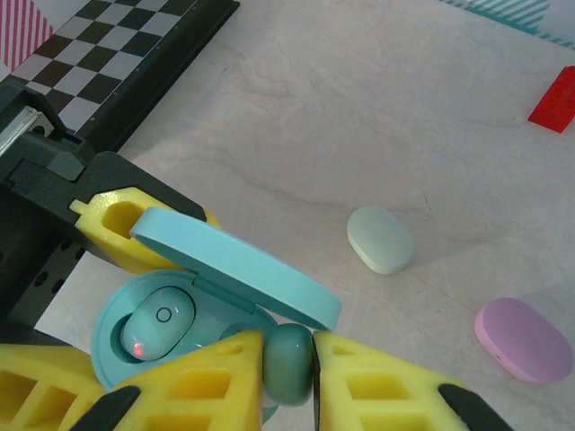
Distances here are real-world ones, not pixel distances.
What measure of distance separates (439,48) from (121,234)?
0.432m

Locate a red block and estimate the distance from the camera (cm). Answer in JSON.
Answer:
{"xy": [552, 101], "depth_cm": 33.1}

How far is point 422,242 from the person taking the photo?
303 millimetres

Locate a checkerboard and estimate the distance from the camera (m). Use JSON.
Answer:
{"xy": [117, 54], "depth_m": 0.423}

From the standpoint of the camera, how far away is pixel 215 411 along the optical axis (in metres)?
0.057

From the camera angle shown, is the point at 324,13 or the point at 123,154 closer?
the point at 123,154

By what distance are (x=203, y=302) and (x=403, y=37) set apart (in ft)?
1.442

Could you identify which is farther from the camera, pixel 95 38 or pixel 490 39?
pixel 95 38

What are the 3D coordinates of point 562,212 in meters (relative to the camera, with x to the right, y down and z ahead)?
(0.238, -0.004, 0.298)

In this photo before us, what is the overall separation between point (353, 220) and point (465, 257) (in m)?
0.098

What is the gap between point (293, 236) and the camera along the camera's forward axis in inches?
12.71

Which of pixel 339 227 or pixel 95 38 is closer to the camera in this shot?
pixel 339 227

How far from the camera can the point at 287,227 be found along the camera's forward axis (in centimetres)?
32.8

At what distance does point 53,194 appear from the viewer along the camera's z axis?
0.328 feet

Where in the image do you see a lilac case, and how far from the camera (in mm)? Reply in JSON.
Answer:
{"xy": [524, 339], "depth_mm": 235}

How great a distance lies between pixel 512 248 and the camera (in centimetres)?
29.0

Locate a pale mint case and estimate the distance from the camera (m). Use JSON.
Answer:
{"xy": [380, 239], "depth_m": 0.283}

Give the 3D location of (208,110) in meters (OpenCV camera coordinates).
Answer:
(-0.087, -0.125, 0.414)

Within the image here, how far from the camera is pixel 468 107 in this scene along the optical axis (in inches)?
14.36

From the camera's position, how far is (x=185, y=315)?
99mm

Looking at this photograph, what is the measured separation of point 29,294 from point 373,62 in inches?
16.08
